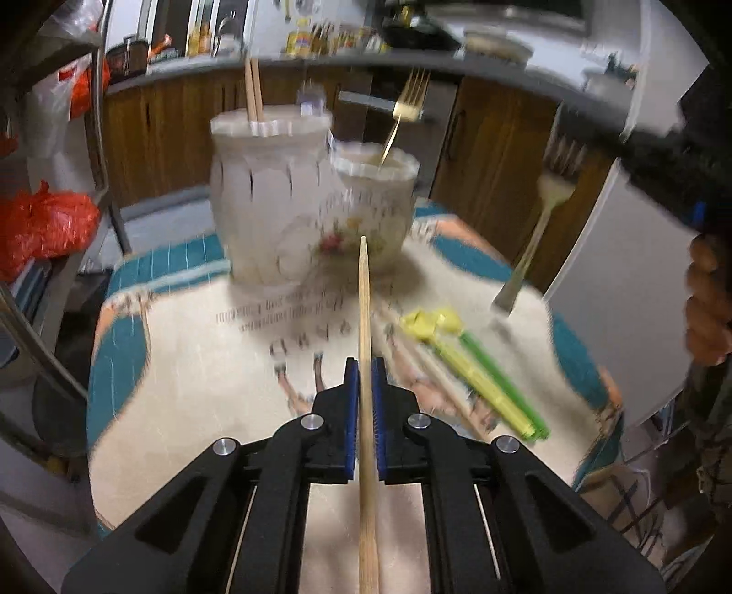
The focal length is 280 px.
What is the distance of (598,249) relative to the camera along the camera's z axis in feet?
1.000

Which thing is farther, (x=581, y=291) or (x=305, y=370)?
(x=581, y=291)

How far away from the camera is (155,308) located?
0.603ft

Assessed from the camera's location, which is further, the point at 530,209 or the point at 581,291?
the point at 530,209

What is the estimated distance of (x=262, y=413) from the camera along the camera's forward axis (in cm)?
14.9

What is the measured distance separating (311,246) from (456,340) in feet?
0.436

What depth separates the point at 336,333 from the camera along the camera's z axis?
202mm

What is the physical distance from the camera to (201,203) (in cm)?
130.3

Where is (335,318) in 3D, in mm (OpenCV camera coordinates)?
(-20, 14, 212)

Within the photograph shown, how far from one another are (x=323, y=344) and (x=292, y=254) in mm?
66

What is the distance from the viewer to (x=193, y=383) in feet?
0.496

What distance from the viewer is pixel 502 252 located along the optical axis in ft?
1.906

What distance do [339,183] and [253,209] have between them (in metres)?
0.066

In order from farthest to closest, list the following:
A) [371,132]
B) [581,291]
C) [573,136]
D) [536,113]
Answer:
1. [371,132]
2. [536,113]
3. [581,291]
4. [573,136]

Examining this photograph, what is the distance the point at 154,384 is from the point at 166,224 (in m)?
1.373

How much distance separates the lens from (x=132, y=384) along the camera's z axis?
0.137 meters

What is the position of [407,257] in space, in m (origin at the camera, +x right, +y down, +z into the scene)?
(0.046, -0.044, 0.288)

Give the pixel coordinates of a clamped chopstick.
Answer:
(364, 320)

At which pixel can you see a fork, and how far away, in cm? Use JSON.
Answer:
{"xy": [555, 189], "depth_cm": 13.0}
